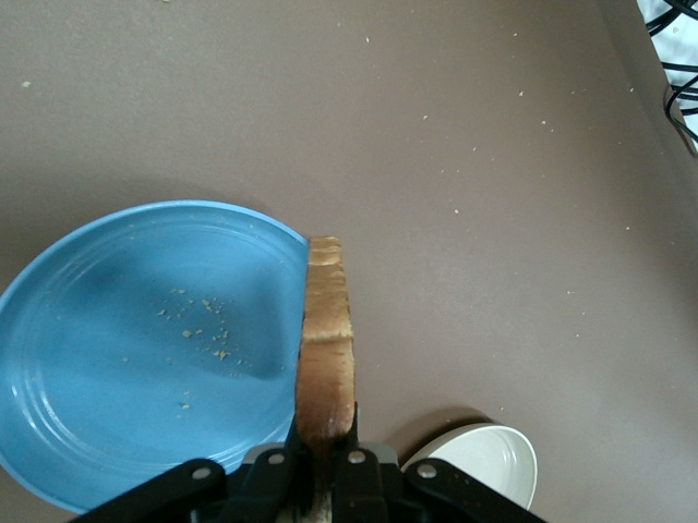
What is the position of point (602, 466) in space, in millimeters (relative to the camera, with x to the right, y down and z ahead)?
(324, 261, 543)

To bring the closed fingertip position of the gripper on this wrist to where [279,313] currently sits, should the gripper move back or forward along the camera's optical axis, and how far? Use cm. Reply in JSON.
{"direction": "forward", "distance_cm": 10.6}

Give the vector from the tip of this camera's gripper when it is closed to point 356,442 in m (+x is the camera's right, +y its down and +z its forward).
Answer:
(0.011, -0.007, -0.032)

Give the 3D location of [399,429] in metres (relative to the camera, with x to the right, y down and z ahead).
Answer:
(0.040, 0.140, 0.361)

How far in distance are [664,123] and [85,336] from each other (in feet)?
1.707

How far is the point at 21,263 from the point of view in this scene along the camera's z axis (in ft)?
0.692

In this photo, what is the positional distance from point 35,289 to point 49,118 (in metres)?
0.083

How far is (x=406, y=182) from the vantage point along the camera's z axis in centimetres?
30.0

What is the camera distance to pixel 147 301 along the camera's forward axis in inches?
9.28

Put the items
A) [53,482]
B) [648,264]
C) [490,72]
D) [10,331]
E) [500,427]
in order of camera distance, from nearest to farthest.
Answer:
1. [10,331]
2. [53,482]
3. [490,72]
4. [500,427]
5. [648,264]

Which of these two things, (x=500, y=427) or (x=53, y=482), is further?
(x=500, y=427)

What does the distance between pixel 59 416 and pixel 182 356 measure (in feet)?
0.224

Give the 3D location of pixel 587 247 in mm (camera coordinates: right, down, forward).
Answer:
(229, -18, 410)

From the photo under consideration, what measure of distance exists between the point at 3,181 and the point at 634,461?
0.741 m

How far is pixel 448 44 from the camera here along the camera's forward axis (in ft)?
0.937

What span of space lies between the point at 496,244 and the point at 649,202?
21.1 centimetres

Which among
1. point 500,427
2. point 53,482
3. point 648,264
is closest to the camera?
point 53,482

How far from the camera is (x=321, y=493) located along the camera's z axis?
125 millimetres

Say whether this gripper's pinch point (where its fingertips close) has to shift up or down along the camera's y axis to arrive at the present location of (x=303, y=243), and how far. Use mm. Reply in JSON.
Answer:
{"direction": "up", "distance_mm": 75}

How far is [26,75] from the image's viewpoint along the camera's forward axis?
7.63 inches

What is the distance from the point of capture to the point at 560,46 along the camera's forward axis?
32.9cm

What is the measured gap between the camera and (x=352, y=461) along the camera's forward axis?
4.54 inches

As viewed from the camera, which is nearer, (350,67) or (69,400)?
(69,400)

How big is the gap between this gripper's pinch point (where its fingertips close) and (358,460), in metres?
0.051

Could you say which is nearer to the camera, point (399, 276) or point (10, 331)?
point (10, 331)

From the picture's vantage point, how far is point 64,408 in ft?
0.747

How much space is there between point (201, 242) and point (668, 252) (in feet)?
1.660
